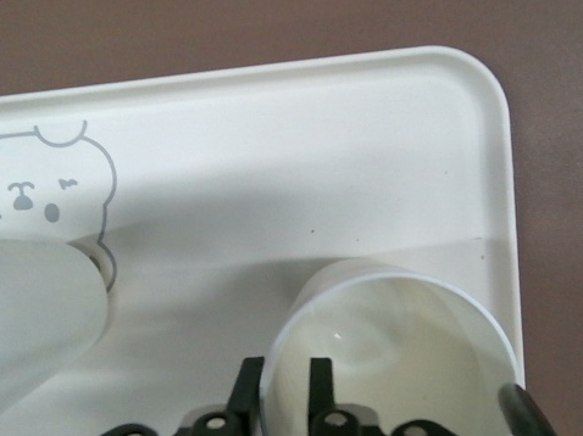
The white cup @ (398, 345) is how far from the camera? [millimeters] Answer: 204 millimeters.
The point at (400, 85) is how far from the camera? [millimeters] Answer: 209 millimeters.
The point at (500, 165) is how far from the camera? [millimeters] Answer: 203 millimeters.
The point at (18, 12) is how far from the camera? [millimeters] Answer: 241 millimeters.
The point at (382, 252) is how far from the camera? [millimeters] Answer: 217 millimeters.
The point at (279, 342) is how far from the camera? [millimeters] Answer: 138 millimeters.
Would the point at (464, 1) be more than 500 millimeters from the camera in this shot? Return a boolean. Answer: False
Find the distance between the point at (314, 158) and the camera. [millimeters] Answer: 218 millimeters.
